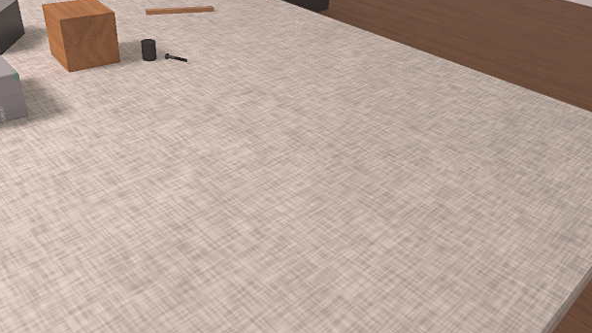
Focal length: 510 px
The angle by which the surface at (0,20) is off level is 90 degrees.
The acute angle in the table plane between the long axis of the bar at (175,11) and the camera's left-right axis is 22 degrees.
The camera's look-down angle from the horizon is 34 degrees.
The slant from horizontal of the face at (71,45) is 90 degrees.
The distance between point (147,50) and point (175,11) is 0.185 m.
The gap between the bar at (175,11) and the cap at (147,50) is 0.158 m.
